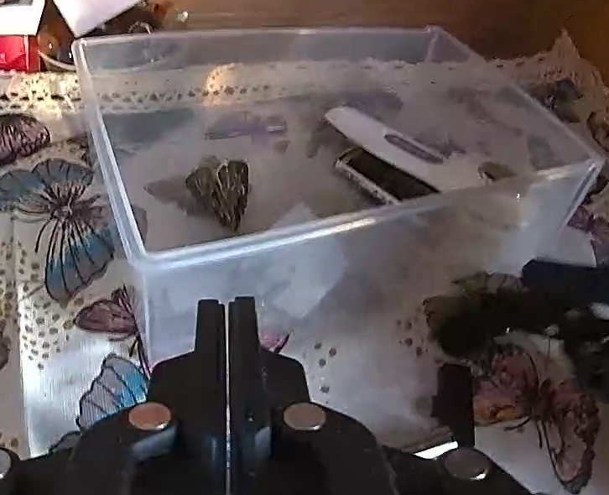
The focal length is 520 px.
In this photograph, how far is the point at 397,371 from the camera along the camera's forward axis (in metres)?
0.228

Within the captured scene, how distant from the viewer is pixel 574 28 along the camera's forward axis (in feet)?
1.515

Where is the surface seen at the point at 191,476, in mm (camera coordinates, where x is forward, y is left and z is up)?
(78, 17, -38)

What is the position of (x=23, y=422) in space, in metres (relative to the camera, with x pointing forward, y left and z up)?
(0.168, 0.104, -0.070)

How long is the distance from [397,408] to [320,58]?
0.718 feet

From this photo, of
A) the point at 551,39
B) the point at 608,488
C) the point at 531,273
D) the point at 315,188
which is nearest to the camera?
the point at 608,488

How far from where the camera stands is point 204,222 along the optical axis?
0.865 ft

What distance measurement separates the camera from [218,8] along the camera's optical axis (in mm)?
390

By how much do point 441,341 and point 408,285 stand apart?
32 mm

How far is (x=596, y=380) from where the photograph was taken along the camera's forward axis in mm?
157

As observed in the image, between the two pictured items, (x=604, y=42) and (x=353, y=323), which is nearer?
(x=353, y=323)

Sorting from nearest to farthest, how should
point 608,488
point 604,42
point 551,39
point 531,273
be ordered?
1. point 608,488
2. point 531,273
3. point 604,42
4. point 551,39

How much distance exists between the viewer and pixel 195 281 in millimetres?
166

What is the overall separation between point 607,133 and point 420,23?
0.226 metres

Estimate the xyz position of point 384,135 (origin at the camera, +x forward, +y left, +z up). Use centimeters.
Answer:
(32.1, -5.2, 7.0)

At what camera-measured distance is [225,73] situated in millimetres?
333

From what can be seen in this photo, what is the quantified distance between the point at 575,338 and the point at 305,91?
27.0 cm

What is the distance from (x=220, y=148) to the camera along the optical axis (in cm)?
31.2

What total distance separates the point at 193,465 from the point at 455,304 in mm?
205

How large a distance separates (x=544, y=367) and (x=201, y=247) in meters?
0.192

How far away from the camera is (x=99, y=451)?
0.234 feet

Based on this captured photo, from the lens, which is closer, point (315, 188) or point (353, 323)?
point (353, 323)

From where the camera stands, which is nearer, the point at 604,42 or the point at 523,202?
the point at 523,202
